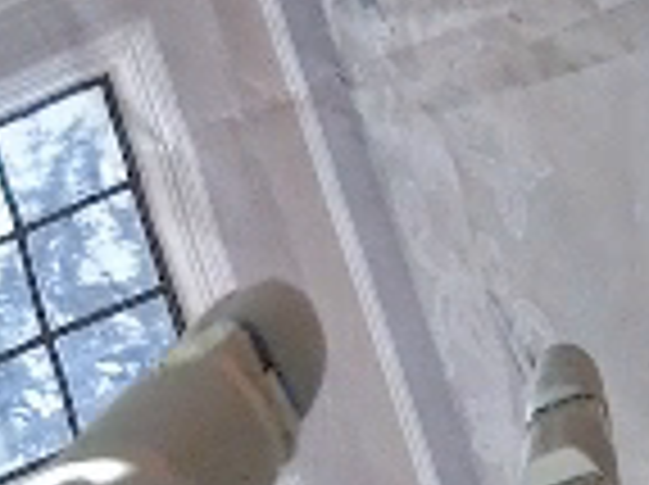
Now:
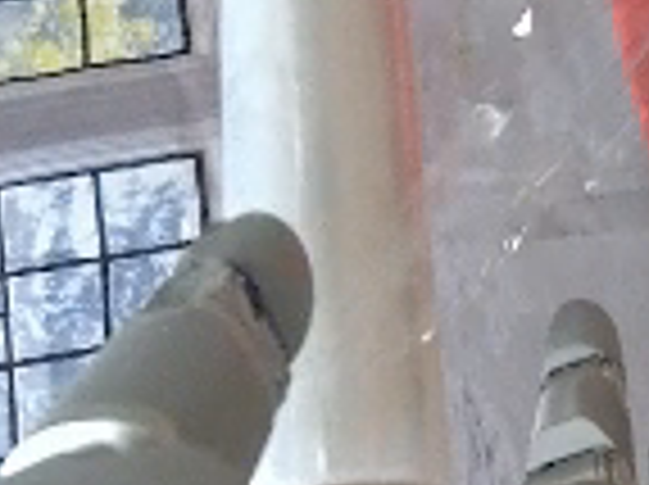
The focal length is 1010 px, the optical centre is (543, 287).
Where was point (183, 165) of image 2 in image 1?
[89, 96]
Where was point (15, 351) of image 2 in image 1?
out of view
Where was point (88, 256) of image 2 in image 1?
[1, 233]
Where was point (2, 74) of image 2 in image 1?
out of view
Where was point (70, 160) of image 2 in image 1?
out of view
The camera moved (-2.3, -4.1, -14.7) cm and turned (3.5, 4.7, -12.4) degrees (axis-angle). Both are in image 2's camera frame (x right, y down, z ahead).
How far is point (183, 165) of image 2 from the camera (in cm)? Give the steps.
Match in image 1: (89, 96)
Lens distortion: small, but non-square pixels can throw off triangulation
Estimated depth ≈ 66.4 cm
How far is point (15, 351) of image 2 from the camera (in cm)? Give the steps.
Match in image 1: out of view, so can't triangulate
Estimated depth ≈ 64.7 cm
